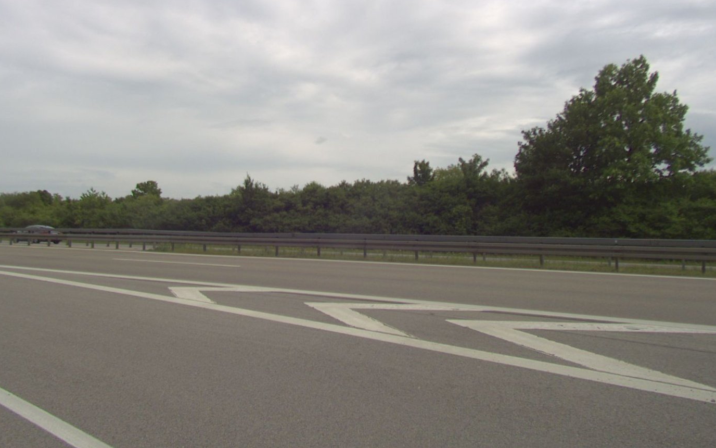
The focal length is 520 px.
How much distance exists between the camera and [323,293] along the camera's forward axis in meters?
9.88

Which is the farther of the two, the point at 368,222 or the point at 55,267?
the point at 368,222

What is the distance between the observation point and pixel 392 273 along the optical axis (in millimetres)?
14176

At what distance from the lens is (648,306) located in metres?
9.06

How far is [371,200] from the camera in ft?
137

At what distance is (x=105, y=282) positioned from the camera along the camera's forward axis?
37.3ft

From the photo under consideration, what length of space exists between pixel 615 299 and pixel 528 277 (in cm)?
381

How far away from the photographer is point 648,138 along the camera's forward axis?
33.1 m

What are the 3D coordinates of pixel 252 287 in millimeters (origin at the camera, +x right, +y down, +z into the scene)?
(-2221, 1290, 10739)

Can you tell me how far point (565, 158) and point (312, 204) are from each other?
65.4ft

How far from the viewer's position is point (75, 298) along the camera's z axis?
9.18 meters

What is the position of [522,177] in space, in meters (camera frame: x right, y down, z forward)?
(10.71, -2.97, 35.71)

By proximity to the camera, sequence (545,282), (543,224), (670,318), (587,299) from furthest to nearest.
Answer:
1. (543,224)
2. (545,282)
3. (587,299)
4. (670,318)

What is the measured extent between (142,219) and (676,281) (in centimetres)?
4831

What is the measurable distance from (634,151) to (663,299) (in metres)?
29.1

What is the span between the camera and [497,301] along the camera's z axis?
9334mm

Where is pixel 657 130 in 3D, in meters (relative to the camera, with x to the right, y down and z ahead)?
(17.75, -5.49, 33.30)

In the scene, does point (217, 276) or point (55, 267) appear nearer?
point (217, 276)

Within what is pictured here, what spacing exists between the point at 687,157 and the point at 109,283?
121 ft

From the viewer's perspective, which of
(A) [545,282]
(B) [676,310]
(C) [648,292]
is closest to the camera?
(B) [676,310]

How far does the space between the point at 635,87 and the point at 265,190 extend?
1133 inches

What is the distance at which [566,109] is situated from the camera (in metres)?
36.7

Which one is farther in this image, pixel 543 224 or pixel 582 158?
pixel 543 224
